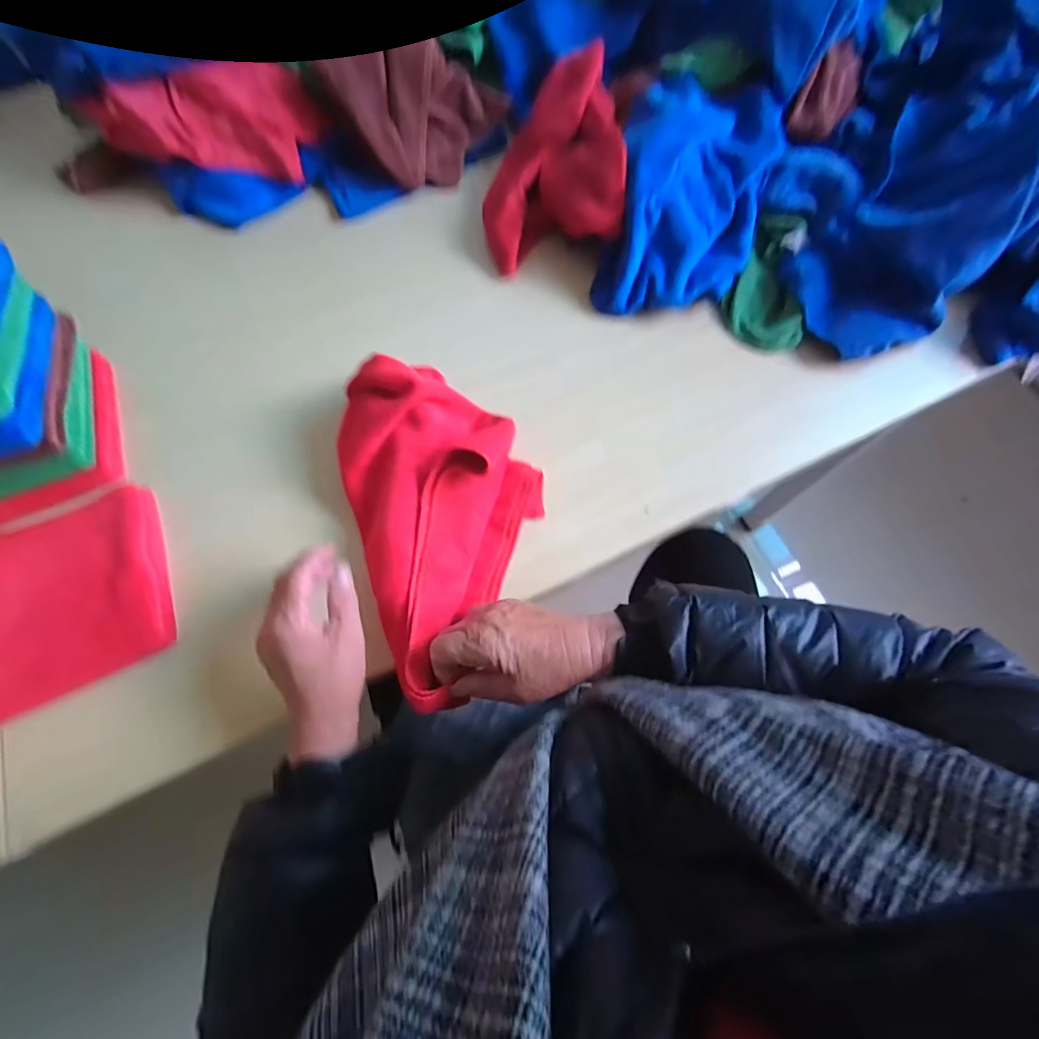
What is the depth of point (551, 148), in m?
0.533
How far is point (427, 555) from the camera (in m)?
0.363
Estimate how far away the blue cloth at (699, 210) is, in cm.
52.1
